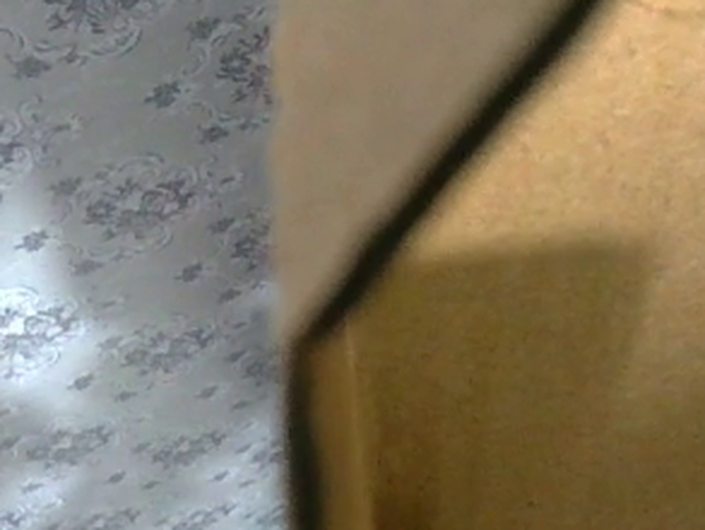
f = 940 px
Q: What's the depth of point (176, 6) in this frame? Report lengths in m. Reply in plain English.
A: Estimated at 0.344 m.
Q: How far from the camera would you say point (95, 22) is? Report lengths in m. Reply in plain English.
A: Around 0.334 m.
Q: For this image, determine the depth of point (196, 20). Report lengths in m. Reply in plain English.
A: The depth is 0.353 m.
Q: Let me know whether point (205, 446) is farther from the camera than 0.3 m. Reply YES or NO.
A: YES
